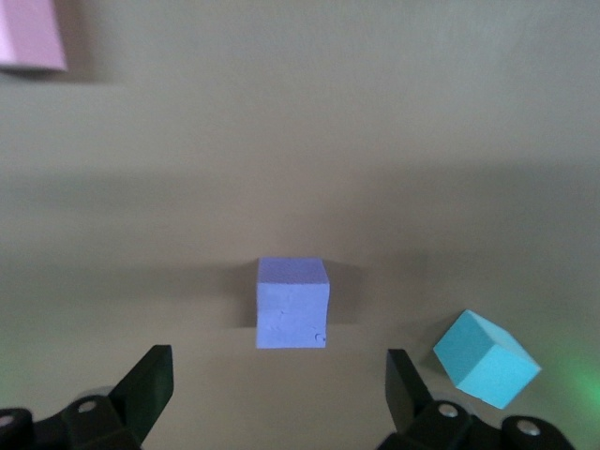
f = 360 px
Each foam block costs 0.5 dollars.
(1) Check which of the surface at column 110, row 86 and the surface at column 577, row 161 is farther from the camera. Format: JSON
Solution: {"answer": "surface at column 577, row 161"}
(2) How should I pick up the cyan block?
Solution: Turn the gripper to match its angled sides.
(3) distance the light blue cube at pixel column 487, row 357 and the surface at column 577, row 161
[cm] Format: JSON
Solution: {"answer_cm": 19.8}
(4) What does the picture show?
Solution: Pink, blue-purple and cyan blocks rest on a plain greyish surface, with two black gripper fingers at the bottom edge.
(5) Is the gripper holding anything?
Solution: No, it's empty.
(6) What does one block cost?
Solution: 0.5 dollars
